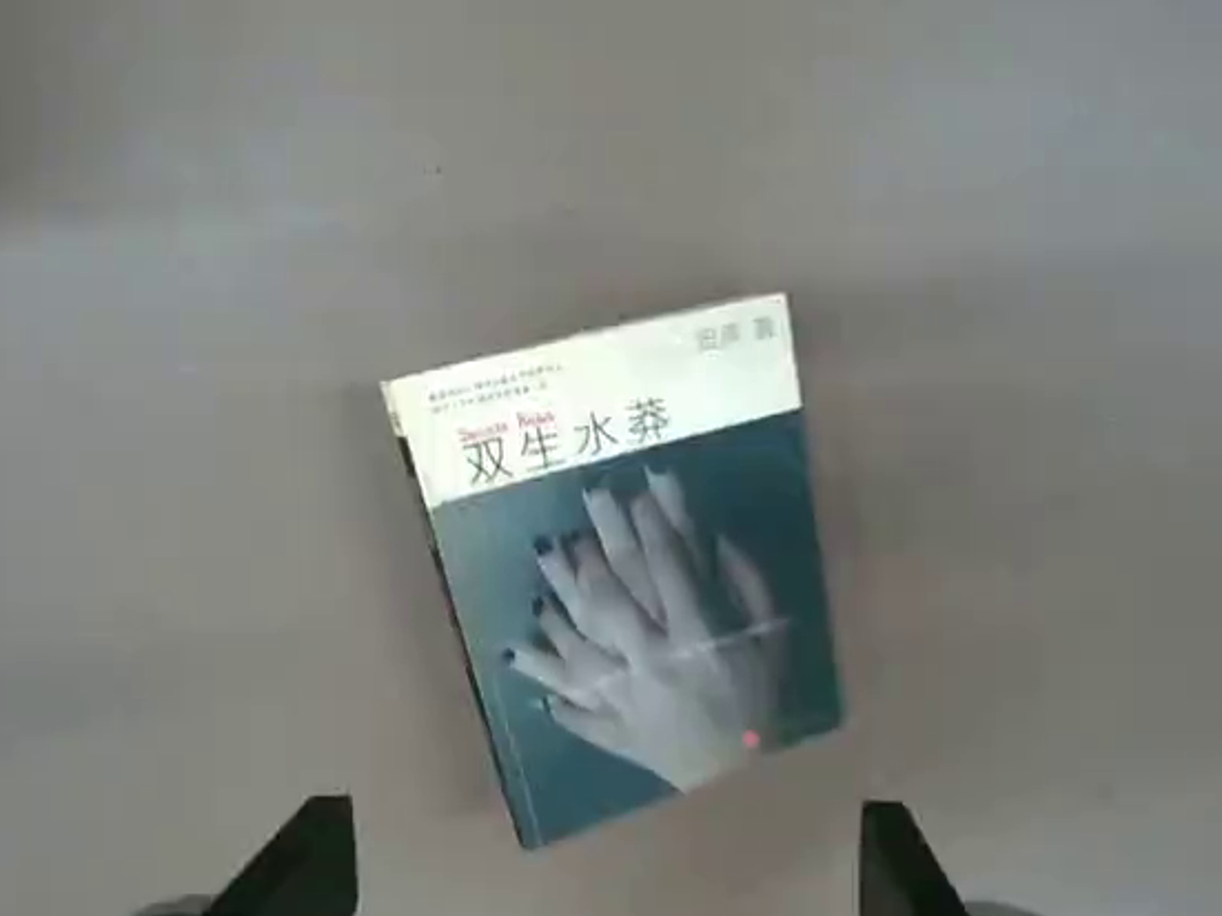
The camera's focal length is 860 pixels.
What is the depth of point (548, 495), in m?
0.349
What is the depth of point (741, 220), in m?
0.362
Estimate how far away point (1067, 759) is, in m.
0.470
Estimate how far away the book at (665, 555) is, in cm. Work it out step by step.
Physical size ≈ 16.3 cm
Edge pixels: (454, 616), (812, 514)
Size in the image = √((812 − 454)² + (616 − 514)²) = 372 px
Depth = focal length × physical size ÷ size in the image = 860 × 16.3 ÷ 372 = 37.7 cm
